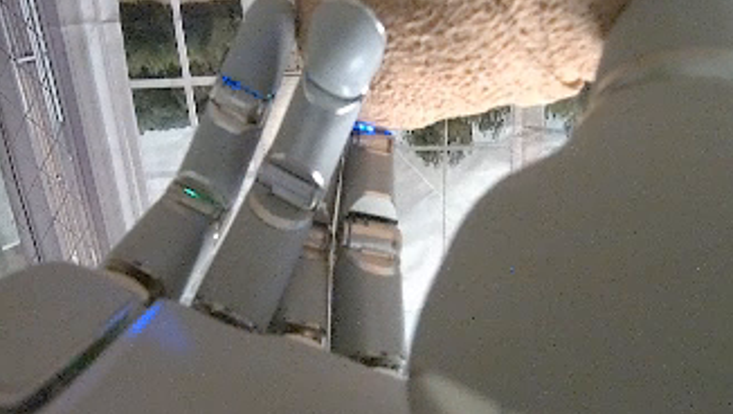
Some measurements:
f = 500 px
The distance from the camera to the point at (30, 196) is 27.6 inches.
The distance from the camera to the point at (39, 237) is 28.6 inches.
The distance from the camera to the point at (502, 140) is 25.3 inches.
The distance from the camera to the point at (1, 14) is 24.2 inches.
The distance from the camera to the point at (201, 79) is 26.6 inches.
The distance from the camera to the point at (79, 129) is 27.0 inches.
